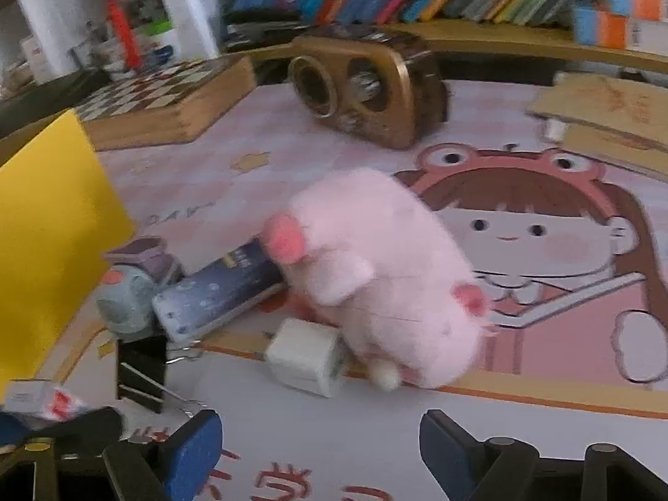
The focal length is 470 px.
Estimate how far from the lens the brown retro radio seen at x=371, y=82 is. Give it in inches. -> The camera is 12.6 in from the brown retro radio seen at x=371, y=82.
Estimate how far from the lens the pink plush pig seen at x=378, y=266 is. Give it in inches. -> The camera is 7.3 in from the pink plush pig seen at x=378, y=266.
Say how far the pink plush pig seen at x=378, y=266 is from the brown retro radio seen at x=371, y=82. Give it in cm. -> Approximately 20.5 cm.
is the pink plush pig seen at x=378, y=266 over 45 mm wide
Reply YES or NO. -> YES
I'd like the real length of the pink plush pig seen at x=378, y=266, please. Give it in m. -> Around 0.101 m long.
